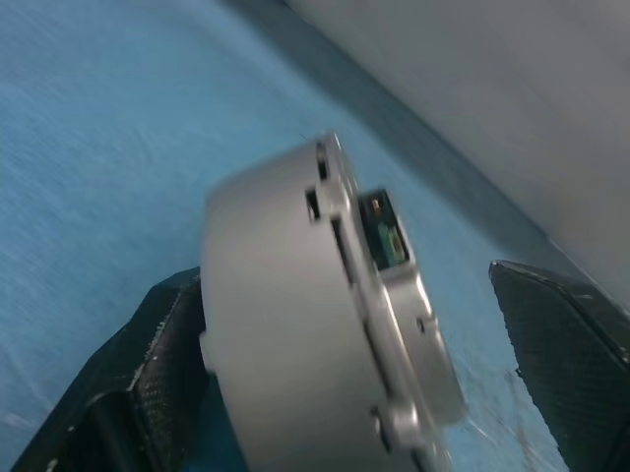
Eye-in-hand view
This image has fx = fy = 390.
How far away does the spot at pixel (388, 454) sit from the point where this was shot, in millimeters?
The camera is 65 mm from the spot at pixel (388, 454).

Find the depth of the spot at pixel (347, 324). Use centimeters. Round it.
About 7 cm from the camera.

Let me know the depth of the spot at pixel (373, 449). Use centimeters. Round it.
It's 7 cm away.

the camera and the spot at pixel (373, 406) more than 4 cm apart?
yes

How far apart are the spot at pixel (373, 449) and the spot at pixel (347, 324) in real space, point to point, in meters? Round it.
0.02 m or so.

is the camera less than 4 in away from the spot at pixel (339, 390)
yes

